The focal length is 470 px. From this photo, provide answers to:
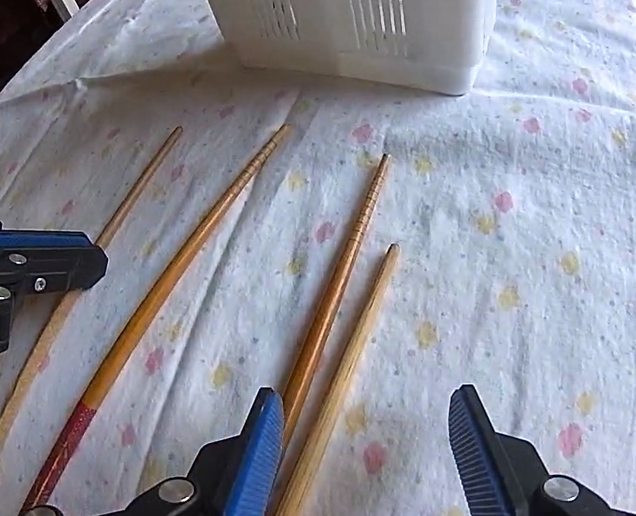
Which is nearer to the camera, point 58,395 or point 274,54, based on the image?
point 58,395

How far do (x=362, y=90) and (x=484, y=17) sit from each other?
2.72 inches

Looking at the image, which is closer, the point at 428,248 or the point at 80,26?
the point at 428,248

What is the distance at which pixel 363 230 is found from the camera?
17.3cm

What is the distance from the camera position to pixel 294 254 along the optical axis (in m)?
0.176

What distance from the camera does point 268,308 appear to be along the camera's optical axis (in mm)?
167

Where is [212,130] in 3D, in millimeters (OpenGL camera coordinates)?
(-53, 64, -224)

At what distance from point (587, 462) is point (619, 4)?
289 mm

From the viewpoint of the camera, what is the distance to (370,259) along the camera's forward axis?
0.552 ft

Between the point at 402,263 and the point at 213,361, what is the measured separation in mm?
75

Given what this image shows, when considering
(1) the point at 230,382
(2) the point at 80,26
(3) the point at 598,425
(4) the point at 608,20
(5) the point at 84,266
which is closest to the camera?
(3) the point at 598,425

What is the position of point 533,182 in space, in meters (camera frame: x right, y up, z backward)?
(0.085, 0.031, -0.172)

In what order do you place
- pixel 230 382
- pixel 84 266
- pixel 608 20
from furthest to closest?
pixel 608 20 > pixel 84 266 > pixel 230 382

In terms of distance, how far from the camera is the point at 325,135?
20.1 cm

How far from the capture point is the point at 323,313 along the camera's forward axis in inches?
6.17

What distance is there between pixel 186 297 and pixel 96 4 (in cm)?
39.2

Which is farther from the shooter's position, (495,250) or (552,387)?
(495,250)

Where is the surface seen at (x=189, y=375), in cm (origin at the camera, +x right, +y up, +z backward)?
(-4.6, -4.1, -16.0)

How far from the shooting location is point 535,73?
0.669ft

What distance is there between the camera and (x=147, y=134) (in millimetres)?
235

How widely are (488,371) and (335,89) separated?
0.152 metres

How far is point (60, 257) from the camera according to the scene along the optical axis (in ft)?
0.534

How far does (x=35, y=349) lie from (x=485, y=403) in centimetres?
18.6
